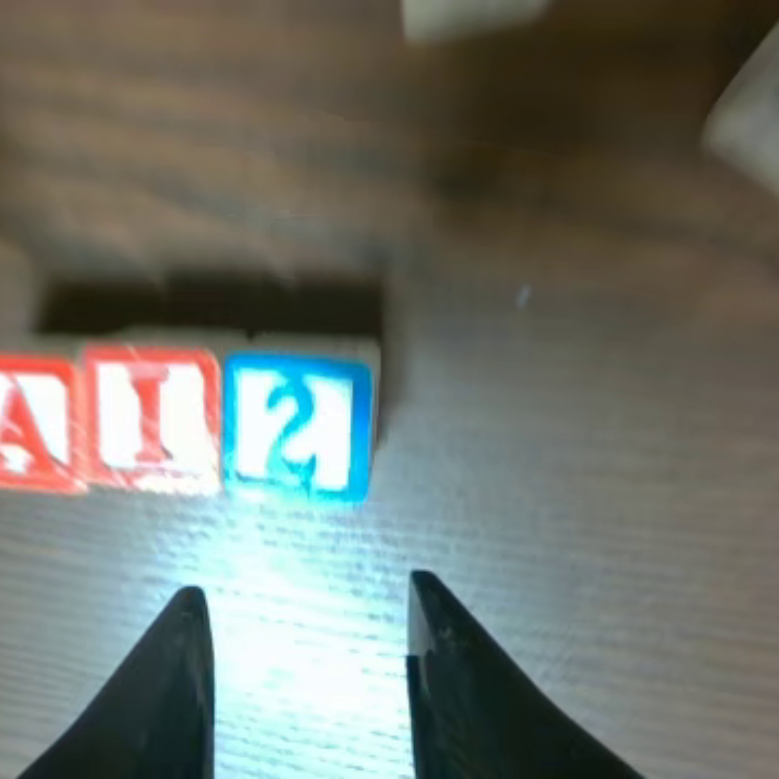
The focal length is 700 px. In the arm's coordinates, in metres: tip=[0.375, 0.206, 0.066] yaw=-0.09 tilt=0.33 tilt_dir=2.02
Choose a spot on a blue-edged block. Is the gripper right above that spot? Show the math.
Blue-edged block: at (297, 397)
Where the gripper would land: (329, 525)
Gap right in the image ≈ -0.006 m
Gap up in the image ≈ 0.027 m
Image right, in the arm's axes = (cos(yaw), sin(yaw)) = (cos(-0.09), sin(-0.09)) = (0.996, -0.090)
Image up, in the arm's axes = (-sin(yaw), cos(yaw)) = (0.090, 0.996)
Move = gap right × image right + gap up × image up = -0.006 × (0.996, -0.090) + 0.027 × (0.090, 0.996) = (-0.004, 0.027) m
Target = tip + move = (0.375, 0.206) + (-0.004, 0.027) = (0.371, 0.233) m
Length of the move = √((-0.004)² + 0.027²) = 0.027 m
Lined up (within 0.02 m)? 0.027 ≥ 0.02, so no
